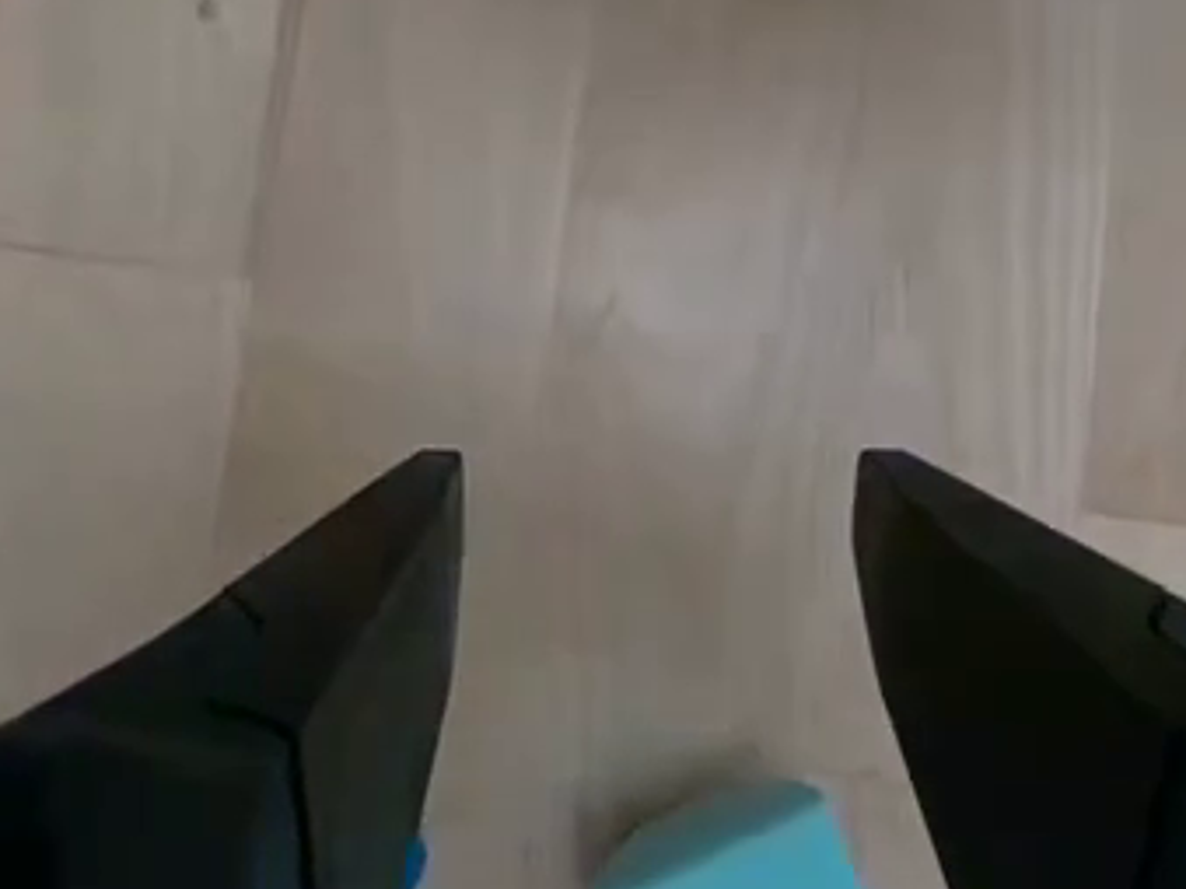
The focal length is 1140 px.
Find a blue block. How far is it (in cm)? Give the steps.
Position in the image: (743, 855)
Edge pixels: (617, 850), (844, 850)
Apparent size = 844 − 617 = 227 px
True size ≈ 3.3 cm
Distance from the camera = focal length × true size ÷ apparent size = 1140 × 3.3 ÷ 227 = 16.6 cm
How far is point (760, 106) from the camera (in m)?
0.192
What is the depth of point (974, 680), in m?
0.082
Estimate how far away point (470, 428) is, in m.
0.180
